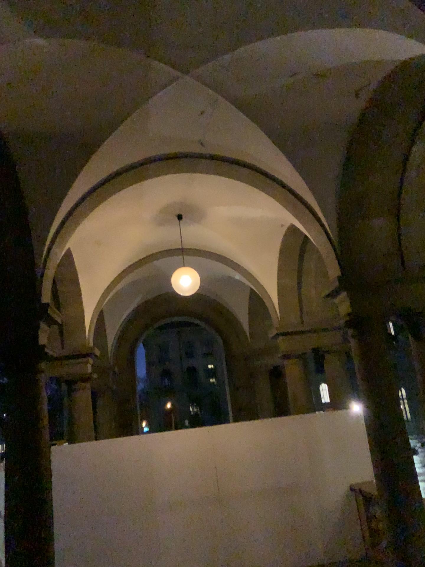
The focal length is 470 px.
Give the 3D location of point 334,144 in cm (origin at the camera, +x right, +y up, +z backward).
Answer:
(126, 137, -485)

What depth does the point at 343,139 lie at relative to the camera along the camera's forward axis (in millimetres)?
4762

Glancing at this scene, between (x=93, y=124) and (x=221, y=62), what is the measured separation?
1.33m

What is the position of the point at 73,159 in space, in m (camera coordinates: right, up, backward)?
(-1.38, 1.17, -4.69)

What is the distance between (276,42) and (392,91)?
3.78 ft

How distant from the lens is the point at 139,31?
3.48m

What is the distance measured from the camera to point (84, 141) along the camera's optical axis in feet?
15.1

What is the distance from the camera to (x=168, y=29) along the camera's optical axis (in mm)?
3561

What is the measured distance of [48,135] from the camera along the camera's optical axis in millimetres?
4277

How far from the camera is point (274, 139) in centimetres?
499

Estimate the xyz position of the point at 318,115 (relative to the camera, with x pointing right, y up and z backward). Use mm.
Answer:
(1027, 1553, -4516)

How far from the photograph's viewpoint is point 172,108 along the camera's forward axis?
452cm

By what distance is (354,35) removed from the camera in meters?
3.46

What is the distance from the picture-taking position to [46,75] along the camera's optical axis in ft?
11.9
